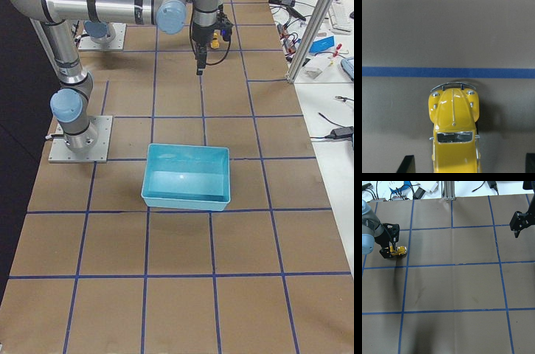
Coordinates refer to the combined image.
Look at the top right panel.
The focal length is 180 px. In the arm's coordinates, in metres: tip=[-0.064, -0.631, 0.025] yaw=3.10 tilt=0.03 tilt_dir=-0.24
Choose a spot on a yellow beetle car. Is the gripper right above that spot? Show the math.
Yellow beetle car: at (456, 144)
Going straight down, the gripper lands at: (468, 159)
Gap right in the image ≈ -0.012 m
Gap up in the image ≈ 0.015 m
Image right, in the arm's axes = (cos(yaw), sin(yaw)) = (cos(3.10), sin(3.10)) = (-0.999, 0.042)
Image up, in the arm's axes = (-sin(yaw), cos(yaw)) = (-0.042, -0.999)
Move = gap right * image right + gap up * image up = -0.012 * (-0.999, 0.042) + 0.015 * (-0.042, -0.999) = (0.011, -0.015) m
Target = tip + move = (-0.064, -0.631) + (0.011, -0.015) = (-0.053, -0.646) m
Length of the move = sqrt(0.011^2 + (-0.015)^2) = 0.019 m
Lined up (within 0.02 m)? 0.019 < 0.02, so yes
